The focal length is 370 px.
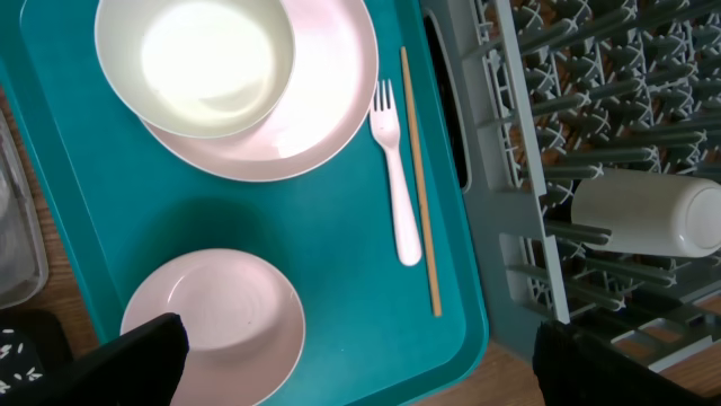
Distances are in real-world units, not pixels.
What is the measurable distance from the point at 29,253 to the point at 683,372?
652mm

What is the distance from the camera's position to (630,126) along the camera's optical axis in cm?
36.4

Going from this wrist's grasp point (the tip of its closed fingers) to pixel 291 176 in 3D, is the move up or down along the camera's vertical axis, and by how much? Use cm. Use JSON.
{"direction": "up", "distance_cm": 5.5}

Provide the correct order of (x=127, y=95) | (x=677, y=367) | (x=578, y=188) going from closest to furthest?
(x=127, y=95) < (x=578, y=188) < (x=677, y=367)

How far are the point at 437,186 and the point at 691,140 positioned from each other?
0.24 meters

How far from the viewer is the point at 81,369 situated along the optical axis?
0.06 m

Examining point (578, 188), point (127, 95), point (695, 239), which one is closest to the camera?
point (127, 95)

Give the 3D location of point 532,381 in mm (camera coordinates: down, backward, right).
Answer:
(184, -376, 177)

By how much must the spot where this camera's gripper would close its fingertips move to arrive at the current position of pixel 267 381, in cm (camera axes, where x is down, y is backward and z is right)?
(9.6, -17.1, -6.8)

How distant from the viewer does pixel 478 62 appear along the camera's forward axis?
26.7cm

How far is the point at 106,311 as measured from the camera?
26.6 cm

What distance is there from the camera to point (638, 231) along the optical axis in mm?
280

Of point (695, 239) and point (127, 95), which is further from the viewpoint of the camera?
point (695, 239)

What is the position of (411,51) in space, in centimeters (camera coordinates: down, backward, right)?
(-13.0, -31.1, 4.3)

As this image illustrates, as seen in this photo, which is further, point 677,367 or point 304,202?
point 677,367

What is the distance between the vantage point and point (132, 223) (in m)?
0.27

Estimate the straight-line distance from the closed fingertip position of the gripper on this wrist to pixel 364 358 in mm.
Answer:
254

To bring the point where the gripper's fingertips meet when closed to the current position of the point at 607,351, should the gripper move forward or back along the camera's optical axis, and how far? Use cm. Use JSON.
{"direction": "back", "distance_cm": 2.1}

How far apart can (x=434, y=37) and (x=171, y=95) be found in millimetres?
208

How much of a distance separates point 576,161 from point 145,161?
371 millimetres

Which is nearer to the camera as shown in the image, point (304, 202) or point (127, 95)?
point (127, 95)

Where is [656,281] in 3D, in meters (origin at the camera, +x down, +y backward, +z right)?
(0.063, -0.296, 0.240)

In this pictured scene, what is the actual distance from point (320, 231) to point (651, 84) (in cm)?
36.0

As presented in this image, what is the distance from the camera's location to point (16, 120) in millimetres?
240

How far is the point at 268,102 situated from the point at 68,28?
0.14 m

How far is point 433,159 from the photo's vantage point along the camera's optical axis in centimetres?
32.5

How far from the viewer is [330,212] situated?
1.014ft
